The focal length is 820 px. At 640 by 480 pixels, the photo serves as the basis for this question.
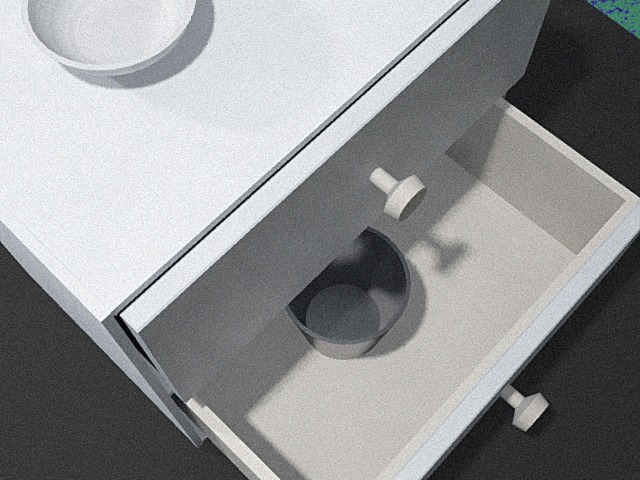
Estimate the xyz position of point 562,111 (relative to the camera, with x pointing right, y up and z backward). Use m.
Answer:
(0.214, 0.113, -0.725)

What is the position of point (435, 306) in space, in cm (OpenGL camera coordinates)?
(9.0, -5.2, -64.1)

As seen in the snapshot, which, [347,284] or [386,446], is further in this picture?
[347,284]

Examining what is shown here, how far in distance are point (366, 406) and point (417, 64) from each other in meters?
0.290

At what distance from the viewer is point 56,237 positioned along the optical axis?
36.5 centimetres

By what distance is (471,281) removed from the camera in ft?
2.132

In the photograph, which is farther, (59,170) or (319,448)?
(319,448)

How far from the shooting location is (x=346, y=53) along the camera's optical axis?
405 millimetres

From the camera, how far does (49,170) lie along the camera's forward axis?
37.9 cm

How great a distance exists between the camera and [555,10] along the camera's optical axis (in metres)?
0.772

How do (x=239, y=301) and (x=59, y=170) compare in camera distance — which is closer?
(x=59, y=170)

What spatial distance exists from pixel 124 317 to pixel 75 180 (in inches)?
2.74

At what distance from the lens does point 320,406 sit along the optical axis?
0.609 meters

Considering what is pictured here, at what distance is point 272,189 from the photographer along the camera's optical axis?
38.2 centimetres

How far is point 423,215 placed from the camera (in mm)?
675

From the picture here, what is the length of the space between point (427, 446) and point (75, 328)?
31.3cm

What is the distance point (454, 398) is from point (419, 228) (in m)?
0.196
